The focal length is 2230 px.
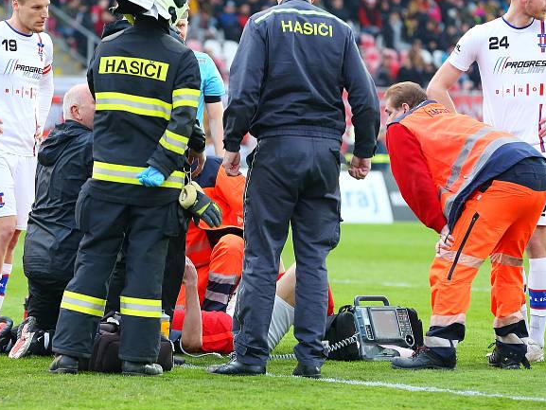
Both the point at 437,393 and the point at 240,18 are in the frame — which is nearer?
the point at 437,393

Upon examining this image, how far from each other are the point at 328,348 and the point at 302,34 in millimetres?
1942

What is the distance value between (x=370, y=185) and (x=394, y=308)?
28964mm

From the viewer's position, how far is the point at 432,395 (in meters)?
11.7

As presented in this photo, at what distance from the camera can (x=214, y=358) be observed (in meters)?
14.8

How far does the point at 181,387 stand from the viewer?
473 inches

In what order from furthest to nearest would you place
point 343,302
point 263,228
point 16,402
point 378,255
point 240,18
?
point 240,18 > point 378,255 > point 343,302 > point 263,228 > point 16,402

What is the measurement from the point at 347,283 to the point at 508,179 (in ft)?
38.4

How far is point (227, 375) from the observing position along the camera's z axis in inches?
511

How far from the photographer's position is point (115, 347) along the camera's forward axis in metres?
13.0

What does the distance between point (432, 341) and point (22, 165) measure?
16.2ft

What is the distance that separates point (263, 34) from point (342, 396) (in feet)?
7.96

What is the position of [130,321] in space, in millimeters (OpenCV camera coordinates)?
(-809, 659, 12654)

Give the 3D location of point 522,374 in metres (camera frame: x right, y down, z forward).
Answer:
(1.50, 1.02, 13.39)

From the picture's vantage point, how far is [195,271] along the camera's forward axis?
14699 millimetres

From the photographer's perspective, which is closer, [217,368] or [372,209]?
[217,368]

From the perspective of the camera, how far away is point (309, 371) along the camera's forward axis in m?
12.9

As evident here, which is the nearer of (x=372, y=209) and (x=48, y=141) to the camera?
(x=48, y=141)

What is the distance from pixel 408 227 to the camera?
138 feet

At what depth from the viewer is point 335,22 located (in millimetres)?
13297

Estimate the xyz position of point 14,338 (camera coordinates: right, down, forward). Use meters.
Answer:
(-1.70, 0.88, 14.67)

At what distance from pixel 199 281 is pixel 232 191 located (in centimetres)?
71

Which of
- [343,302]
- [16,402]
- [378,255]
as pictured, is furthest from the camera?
[378,255]
